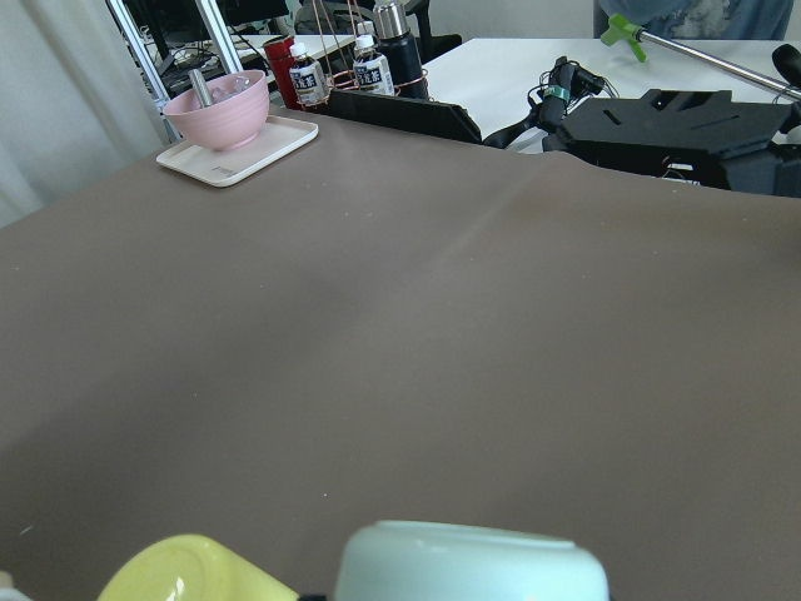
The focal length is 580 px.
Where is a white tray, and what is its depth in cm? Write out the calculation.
Position in the image: (218, 168)
Endpoints: (180, 171), (317, 131)
Apparent size = √((317 − 180)² + (171 − 131)²) = 143 px
Real size ≈ 25.9 cm
Depth = focal length × real size ÷ apparent size = 580 × 25.9 ÷ 143 = 105.0 cm
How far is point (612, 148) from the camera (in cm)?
67.6
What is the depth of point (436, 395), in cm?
46.3
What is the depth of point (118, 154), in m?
1.70
